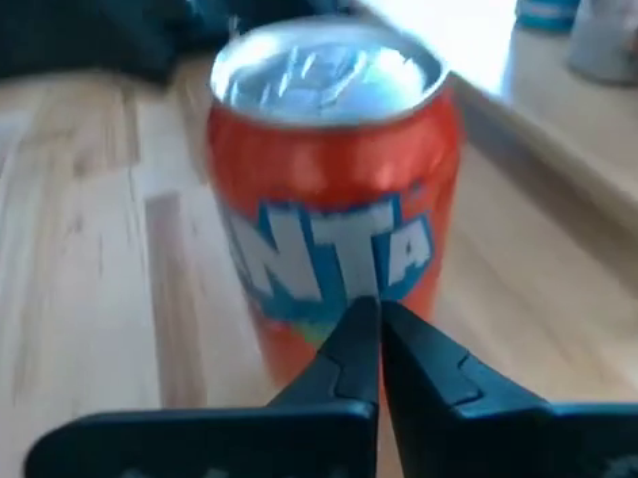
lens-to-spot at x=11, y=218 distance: 26.4cm
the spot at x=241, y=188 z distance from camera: 10.6cm
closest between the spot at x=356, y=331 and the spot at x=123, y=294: The spot at x=356, y=331
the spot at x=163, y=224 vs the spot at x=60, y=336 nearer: The spot at x=60, y=336
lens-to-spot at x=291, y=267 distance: 11.2cm
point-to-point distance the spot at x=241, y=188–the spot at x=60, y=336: 14.7cm
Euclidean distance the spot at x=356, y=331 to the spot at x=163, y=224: 19.7cm
